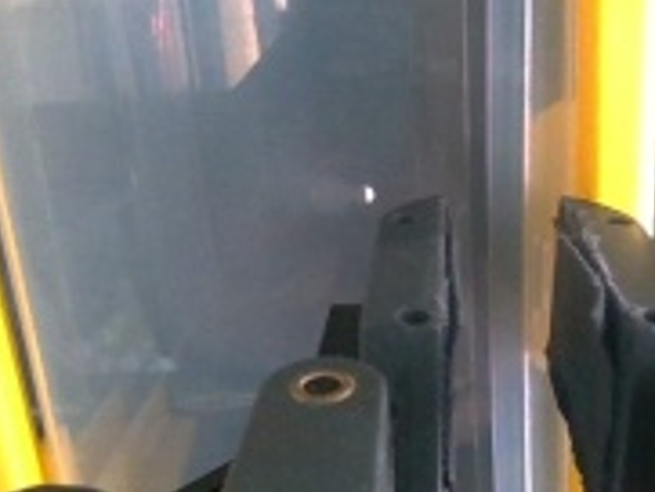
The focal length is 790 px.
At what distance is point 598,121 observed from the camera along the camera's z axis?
88 millimetres

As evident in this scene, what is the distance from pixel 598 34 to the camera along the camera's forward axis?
0.086 metres

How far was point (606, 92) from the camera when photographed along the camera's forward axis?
8.7 cm

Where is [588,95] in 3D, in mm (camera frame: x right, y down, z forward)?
(31, -18, 89)

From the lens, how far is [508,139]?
0.093 m

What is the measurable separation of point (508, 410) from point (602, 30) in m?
0.048

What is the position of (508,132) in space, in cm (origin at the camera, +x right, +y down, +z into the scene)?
(2.2, -1.4, 9.3)

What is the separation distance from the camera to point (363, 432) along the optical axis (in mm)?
64

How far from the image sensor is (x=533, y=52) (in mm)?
89

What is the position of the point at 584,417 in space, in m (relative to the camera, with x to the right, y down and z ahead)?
(0.028, 0.018, 0.082)

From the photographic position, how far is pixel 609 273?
0.078 meters

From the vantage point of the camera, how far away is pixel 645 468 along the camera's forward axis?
7.4cm

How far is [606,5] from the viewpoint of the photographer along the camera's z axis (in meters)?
0.084
